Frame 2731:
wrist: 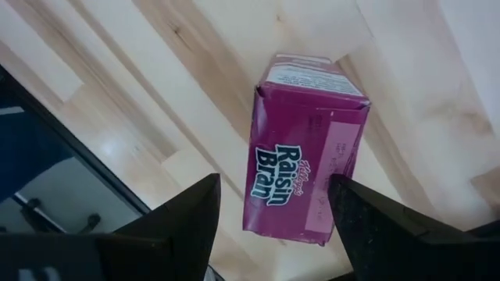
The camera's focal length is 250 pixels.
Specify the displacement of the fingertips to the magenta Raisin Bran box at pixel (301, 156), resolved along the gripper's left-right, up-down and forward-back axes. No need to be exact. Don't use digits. Nine millimetres right; fourteen millimetres up; two millimetres back.
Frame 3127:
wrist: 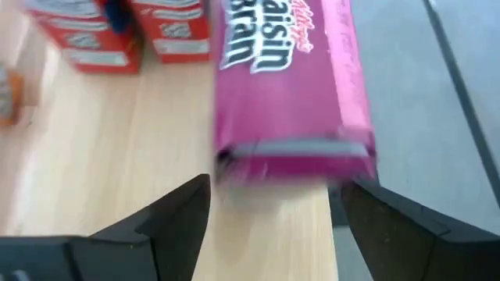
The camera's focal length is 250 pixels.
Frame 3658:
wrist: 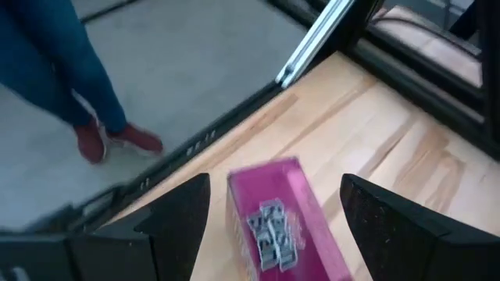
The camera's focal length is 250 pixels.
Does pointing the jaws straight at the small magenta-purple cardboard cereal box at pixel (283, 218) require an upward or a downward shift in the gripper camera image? Down.
